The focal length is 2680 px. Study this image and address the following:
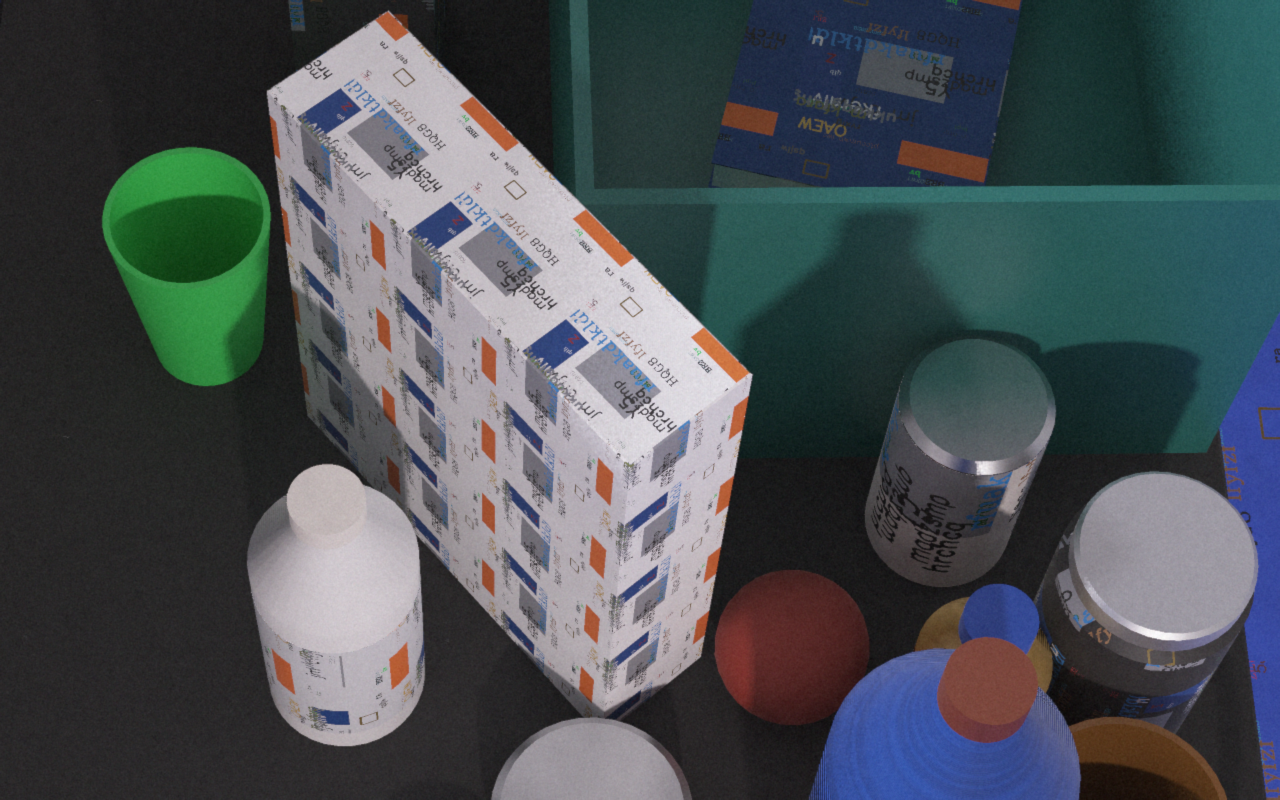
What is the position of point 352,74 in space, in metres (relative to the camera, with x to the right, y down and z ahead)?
(-0.108, -0.122, 1.008)

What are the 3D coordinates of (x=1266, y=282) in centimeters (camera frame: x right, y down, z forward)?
(25.9, -4.9, 111.2)

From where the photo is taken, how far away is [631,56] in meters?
1.335

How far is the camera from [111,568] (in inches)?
47.02

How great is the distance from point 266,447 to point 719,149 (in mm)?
259

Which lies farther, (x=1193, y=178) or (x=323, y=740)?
(x=1193, y=178)

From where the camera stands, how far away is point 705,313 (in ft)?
3.661

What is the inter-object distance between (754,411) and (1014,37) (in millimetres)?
262

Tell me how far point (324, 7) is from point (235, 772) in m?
0.335

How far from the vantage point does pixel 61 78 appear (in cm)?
131.5

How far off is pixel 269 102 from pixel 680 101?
1.163 feet

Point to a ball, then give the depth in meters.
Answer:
[791, 647], 1.124 meters

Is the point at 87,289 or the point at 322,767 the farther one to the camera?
the point at 87,289

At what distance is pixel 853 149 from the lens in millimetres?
1288

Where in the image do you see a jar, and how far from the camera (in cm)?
(1145, 599), 105.0 cm

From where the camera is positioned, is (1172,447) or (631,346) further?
(1172,447)

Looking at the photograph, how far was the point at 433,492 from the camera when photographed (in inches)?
45.16

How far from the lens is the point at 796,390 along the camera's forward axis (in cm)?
117.9

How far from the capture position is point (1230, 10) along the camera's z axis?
117.7cm
